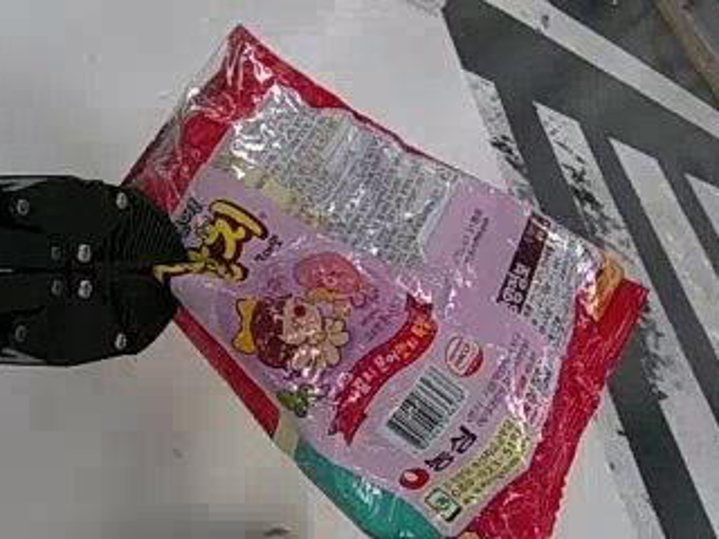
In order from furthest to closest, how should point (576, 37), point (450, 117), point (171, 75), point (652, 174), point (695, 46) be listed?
point (695, 46), point (576, 37), point (652, 174), point (450, 117), point (171, 75)

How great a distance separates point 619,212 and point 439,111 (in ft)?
8.08

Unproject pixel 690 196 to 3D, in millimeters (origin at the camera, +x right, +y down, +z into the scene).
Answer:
(2275, -504, 3460)

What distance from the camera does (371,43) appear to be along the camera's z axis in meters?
0.56

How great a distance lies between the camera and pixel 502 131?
7.680 ft

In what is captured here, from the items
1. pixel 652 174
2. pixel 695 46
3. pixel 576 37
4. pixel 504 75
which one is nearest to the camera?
pixel 504 75

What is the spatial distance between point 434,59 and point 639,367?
6.186 feet

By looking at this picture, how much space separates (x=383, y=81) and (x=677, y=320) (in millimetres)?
2480

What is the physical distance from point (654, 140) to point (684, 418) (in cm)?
232.5

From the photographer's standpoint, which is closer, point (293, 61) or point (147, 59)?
point (147, 59)

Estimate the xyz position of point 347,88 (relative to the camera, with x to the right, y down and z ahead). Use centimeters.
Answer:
(-1.3, -18.3, 49.1)

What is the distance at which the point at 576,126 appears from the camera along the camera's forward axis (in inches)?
113.87

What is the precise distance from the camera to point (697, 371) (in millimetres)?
2311

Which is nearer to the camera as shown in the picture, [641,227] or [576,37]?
[641,227]

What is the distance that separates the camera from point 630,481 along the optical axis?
1.68 meters

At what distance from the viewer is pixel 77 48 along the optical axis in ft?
1.11

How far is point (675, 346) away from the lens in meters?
2.30

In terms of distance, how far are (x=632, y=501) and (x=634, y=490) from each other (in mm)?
47

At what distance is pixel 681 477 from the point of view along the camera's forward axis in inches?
72.97

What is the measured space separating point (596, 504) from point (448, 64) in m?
0.52

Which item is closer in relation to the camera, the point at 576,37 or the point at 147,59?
the point at 147,59

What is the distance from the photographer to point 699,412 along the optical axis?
2152 millimetres

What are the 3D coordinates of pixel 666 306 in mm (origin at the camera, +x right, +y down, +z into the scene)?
(1493, 181, 2451)
